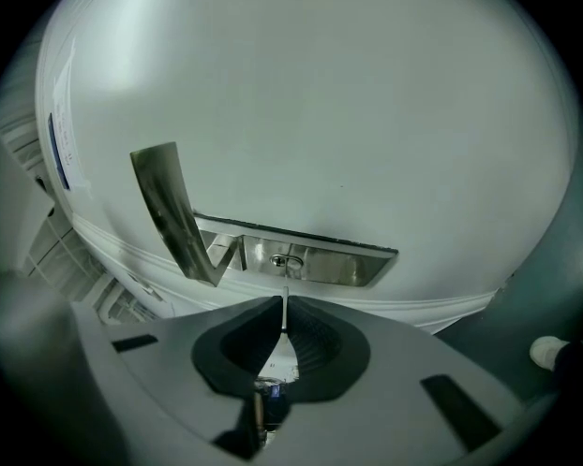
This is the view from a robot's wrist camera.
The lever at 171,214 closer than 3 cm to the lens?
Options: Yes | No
No
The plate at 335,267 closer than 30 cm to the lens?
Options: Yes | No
Yes
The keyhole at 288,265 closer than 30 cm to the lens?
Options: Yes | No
Yes
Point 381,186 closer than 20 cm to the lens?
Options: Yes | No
Yes
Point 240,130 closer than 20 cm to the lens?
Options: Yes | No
Yes
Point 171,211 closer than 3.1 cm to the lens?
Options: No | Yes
No
